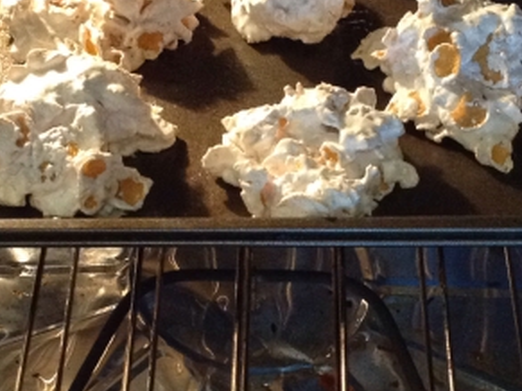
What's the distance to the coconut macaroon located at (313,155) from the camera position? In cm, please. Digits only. 59.9
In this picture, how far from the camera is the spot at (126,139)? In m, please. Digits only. 0.611
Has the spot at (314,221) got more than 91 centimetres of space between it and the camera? no
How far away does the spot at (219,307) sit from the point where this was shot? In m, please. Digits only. 0.686
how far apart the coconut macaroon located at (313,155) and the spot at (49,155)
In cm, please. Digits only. 9.9
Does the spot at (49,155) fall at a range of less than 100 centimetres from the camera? yes
